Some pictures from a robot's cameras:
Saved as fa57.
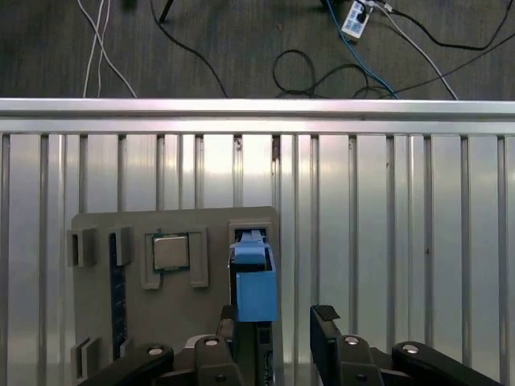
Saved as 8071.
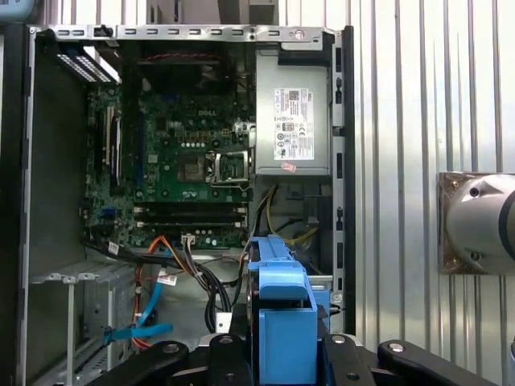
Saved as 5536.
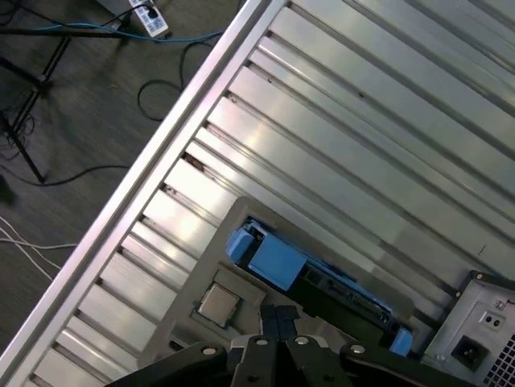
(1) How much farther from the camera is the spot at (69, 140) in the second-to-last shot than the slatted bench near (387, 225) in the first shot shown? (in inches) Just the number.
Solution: 3.3
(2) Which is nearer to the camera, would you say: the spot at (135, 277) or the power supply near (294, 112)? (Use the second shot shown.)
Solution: power supply near (294, 112)
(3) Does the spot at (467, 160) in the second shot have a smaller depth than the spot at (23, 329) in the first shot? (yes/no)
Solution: no
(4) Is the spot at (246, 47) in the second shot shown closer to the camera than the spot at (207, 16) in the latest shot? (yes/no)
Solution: yes
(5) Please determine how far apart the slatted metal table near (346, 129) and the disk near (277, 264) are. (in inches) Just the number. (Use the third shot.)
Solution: 8.6
